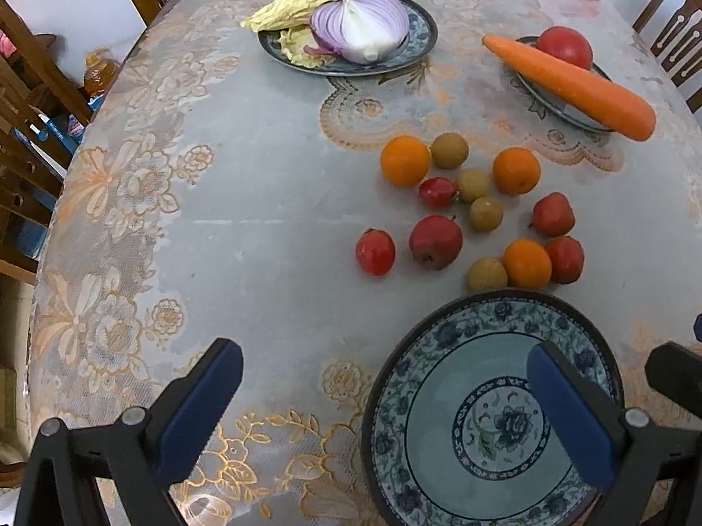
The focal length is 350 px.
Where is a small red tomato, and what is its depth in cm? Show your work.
Pixel: (374, 252)
Edge pixels: (375, 229), (375, 275)
Size in the image = 275 - 229 = 46 px
Real size ≈ 2.8 cm
Depth = focal length × real size / size in the image = 350 × 2.8 / 46 = 21.3 cm
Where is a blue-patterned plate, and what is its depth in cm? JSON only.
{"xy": [468, 470], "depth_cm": 17.0}
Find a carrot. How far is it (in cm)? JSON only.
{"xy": [615, 107], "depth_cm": 24.3}
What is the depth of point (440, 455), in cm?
17.2
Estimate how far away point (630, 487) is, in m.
0.042
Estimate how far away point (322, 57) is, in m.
0.272
